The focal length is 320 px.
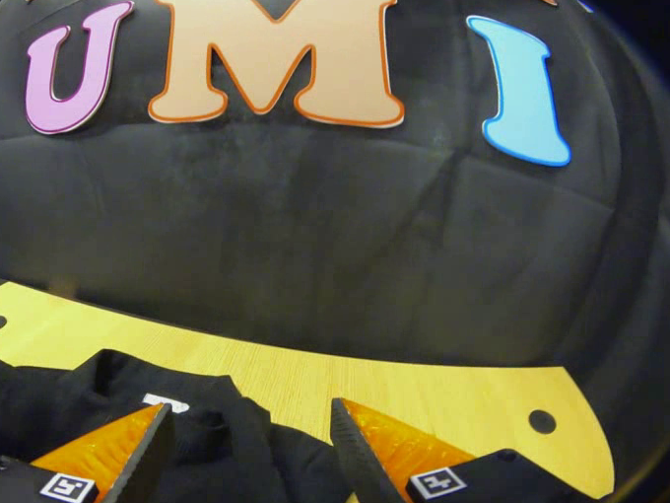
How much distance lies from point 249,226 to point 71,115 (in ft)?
1.32

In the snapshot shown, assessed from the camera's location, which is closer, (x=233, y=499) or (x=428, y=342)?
(x=233, y=499)

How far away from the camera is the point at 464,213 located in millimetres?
449

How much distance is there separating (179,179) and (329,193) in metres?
0.21

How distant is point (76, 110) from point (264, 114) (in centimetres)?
33.9

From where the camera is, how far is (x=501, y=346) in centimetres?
49.6

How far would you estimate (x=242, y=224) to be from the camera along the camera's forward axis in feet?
1.47

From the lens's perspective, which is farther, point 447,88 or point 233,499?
point 447,88

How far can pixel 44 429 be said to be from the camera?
14.9 centimetres

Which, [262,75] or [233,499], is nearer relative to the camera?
[233,499]

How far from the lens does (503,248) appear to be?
0.46 m

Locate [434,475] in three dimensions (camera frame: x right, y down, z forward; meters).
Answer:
(0.035, 0.069, 0.070)

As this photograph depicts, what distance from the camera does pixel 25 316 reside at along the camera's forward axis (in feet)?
1.04

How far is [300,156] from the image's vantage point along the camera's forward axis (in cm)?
42.5

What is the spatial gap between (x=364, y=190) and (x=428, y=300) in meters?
0.20

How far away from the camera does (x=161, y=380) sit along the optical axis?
10.43 inches

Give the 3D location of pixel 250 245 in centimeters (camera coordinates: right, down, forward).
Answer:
(-11.9, -1.2, 45.5)

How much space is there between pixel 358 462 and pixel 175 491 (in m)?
0.16

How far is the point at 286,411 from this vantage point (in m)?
0.29

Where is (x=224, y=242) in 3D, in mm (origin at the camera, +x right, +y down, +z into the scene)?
(-158, -18, 452)

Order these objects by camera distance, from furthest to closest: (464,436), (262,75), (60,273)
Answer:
(60,273) > (262,75) > (464,436)

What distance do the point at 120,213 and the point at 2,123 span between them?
0.42 metres

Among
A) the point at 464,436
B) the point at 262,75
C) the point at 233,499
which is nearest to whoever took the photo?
the point at 233,499
